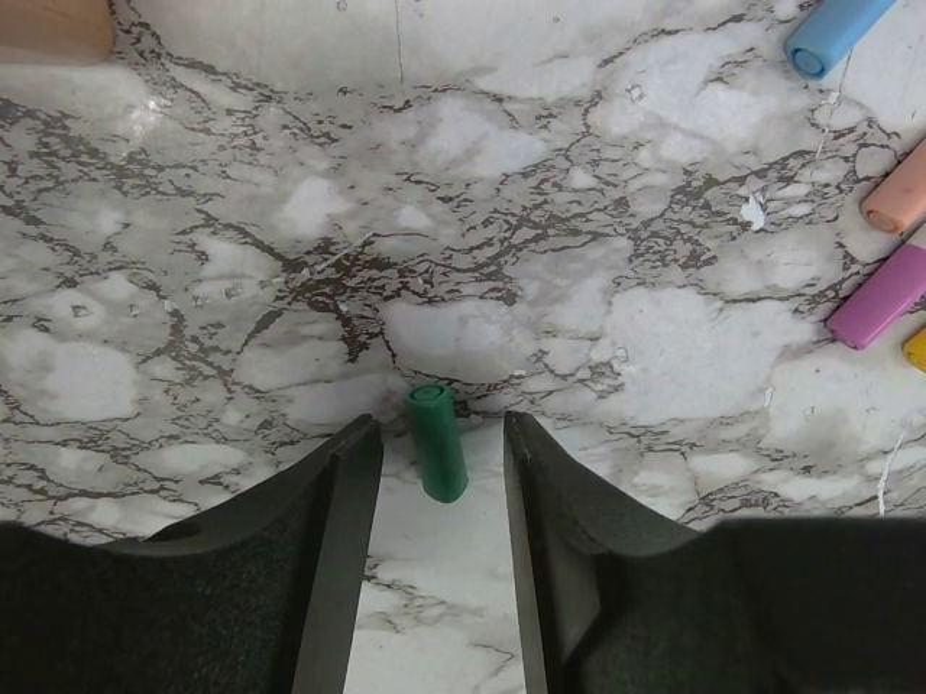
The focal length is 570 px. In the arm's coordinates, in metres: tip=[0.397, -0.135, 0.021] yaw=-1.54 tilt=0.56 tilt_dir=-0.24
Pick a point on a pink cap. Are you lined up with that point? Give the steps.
Pink cap: at (894, 288)
Spot straight below the gripper: (440, 425)
Offset right in the image ≈ 0.126 m
Offset up in the image ≈ 0.033 m
Image right, in the arm's axes = (cos(yaw), sin(yaw)) = (cos(-1.54), sin(-1.54)) = (0.031, -1.000)
Image up, in the arm's axes = (-sin(yaw), cos(yaw)) = (1.000, 0.031)
Move = offset right · image right + offset up · image up = 0.126 · (0.031, -1.000) + 0.033 · (1.000, 0.031) = (0.037, -0.125) m
Goal = tip + move = (0.397, -0.135) + (0.037, -0.125) = (0.434, -0.260) m
Distance to move = √(0.037² + (-0.125)²) = 0.130 m
Lined up (within 0.02 m)? 0.130 ≥ 0.02, so no
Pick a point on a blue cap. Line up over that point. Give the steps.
Blue cap: at (834, 28)
Spot straight below the gripper: (440, 425)
Offset right in the image ≈ 0.090 m
Offset up in the image ≈ 0.094 m
Image right, in the arm's axes = (cos(yaw), sin(yaw)) = (cos(-1.54), sin(-1.54)) = (0.031, -1.000)
Image up, in the arm's axes = (-sin(yaw), cos(yaw)) = (1.000, 0.031)
Move = offset right · image right + offset up · image up = 0.090 · (0.031, -1.000) + 0.094 · (1.000, 0.031) = (0.097, -0.087) m
Goal = tip + move = (0.397, -0.135) + (0.097, -0.087) = (0.494, -0.222) m
Distance to move = √(0.097² + (-0.087)²) = 0.130 m
Already lined up (within 0.02 m)? 0.130 ≥ 0.02, so no
